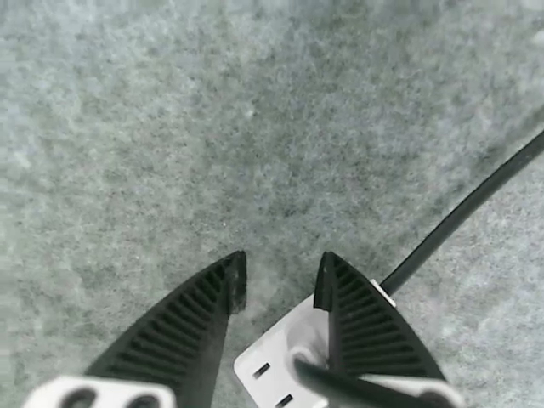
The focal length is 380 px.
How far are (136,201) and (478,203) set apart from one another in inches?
4.77

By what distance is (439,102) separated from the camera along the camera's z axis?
0.129 meters

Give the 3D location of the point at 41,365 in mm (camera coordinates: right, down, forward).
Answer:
(-89, 65, 151)

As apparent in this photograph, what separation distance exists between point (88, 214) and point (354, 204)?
0.306 feet

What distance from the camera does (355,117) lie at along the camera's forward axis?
0.130 meters

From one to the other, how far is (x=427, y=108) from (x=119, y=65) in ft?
0.333

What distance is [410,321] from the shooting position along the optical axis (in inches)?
6.01

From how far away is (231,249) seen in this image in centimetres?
14.1

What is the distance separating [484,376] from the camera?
0.160 m

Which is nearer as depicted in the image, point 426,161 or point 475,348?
point 426,161

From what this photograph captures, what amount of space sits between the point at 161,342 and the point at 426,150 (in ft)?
0.341

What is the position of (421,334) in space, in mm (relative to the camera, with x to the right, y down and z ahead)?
(61, 54, 155)

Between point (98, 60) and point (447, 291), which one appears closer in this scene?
point (98, 60)

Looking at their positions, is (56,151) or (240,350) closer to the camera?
(56,151)

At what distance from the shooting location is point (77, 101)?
0.125 meters

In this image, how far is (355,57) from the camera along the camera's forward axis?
124 millimetres

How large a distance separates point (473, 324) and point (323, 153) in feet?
0.303

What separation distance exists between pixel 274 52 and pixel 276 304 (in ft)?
0.297

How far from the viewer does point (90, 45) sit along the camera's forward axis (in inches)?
4.75

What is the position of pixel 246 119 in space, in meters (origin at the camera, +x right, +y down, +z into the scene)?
(-0.007, -0.027, 0.129)

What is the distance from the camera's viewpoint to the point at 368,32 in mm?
122
